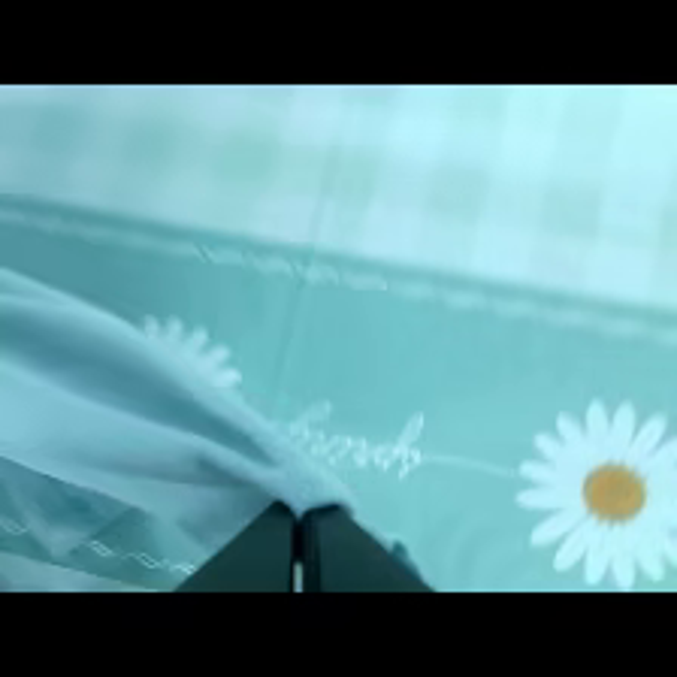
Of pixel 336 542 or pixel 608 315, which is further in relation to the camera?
pixel 608 315

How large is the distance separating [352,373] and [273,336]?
6.5 centimetres

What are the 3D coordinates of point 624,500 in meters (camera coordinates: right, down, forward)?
(0.223, 0.084, 0.470)

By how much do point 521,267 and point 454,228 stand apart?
0.184ft

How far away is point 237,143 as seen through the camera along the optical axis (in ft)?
1.781

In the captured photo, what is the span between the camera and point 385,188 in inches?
20.70

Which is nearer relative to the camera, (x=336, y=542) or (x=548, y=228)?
(x=336, y=542)

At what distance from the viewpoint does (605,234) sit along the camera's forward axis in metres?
0.496

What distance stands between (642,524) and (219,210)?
0.375 meters

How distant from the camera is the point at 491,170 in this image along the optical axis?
51.6 cm

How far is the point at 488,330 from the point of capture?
19.53 inches

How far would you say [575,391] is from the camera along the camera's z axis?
482 millimetres

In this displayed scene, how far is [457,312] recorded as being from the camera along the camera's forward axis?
50.1 cm

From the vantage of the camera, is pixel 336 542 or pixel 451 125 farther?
pixel 451 125

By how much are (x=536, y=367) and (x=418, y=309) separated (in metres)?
0.092

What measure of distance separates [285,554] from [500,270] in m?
0.397

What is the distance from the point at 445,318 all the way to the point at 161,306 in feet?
0.697

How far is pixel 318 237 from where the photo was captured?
523 millimetres

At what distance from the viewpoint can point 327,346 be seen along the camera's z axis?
0.508 metres

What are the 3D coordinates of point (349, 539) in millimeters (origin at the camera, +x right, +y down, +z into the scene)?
(13, 37, 158)

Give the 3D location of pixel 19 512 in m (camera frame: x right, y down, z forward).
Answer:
(-0.192, 0.095, 0.486)
